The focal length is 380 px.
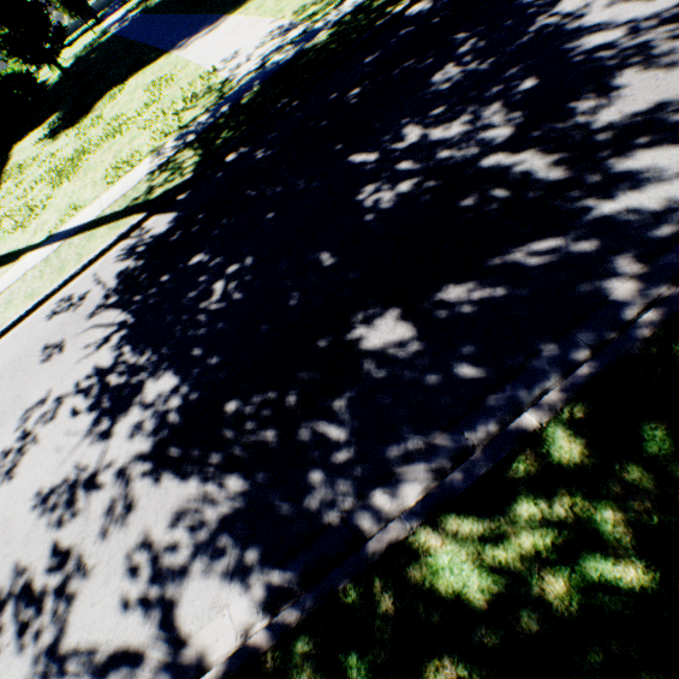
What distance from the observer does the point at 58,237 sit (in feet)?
35.9

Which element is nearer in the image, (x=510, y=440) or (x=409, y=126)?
(x=510, y=440)

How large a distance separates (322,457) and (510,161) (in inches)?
173

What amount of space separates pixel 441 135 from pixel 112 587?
7311 mm

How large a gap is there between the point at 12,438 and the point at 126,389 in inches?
101

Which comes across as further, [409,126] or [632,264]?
[409,126]

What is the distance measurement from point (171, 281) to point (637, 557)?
286 inches

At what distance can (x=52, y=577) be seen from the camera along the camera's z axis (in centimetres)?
473

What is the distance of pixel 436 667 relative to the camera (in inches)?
106

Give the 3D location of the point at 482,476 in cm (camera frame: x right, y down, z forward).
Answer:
(117, 111, 316)

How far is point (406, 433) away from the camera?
3.74 metres

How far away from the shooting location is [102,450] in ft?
18.1

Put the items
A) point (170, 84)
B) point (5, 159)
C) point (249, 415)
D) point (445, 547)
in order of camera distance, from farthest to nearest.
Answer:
point (5, 159) > point (170, 84) > point (249, 415) > point (445, 547)

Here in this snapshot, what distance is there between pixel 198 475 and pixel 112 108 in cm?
2002

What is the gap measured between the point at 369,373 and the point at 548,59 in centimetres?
563

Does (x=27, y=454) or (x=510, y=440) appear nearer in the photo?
(x=510, y=440)

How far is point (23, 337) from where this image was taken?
28.5 feet

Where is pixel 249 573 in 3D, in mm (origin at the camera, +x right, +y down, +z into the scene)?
(-849, 2210, 3719)

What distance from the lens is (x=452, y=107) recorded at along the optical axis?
612cm

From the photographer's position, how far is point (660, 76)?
4597 mm

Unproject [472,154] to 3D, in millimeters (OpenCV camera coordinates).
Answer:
(1890, -2621, 5336)

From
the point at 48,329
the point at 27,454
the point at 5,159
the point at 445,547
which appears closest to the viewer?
the point at 445,547

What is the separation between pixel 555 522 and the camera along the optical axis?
2806mm
